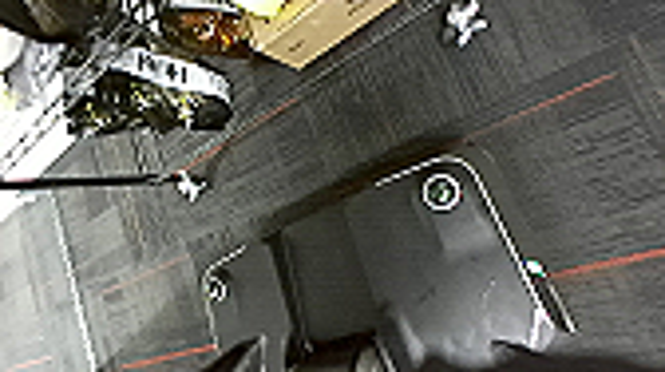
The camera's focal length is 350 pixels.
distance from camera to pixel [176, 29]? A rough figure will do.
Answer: 58 cm.
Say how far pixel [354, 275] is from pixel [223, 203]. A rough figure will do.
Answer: 64 cm.
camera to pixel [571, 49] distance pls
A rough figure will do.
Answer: 67 cm.
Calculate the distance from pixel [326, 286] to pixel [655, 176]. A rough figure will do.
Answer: 63 cm.
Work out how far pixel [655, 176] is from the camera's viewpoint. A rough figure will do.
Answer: 62 cm.
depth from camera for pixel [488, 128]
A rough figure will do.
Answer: 75 cm.
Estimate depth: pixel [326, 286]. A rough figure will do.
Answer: 68 cm.
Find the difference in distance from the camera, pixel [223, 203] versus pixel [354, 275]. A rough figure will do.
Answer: 50 cm.
